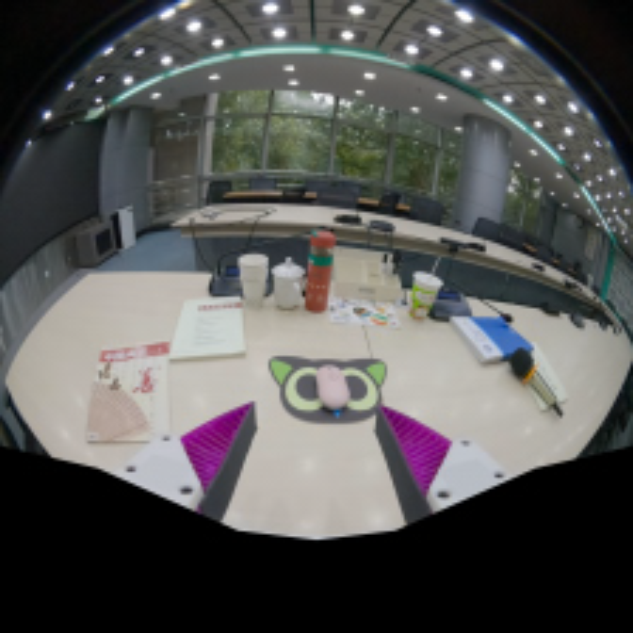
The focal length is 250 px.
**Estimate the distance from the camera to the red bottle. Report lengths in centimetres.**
60.1 cm.

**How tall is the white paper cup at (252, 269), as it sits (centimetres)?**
13.9 cm.

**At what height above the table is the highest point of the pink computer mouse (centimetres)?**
3.4 cm.

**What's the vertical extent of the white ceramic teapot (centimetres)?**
11.9 cm.

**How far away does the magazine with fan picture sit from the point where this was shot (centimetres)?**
37.0 cm.

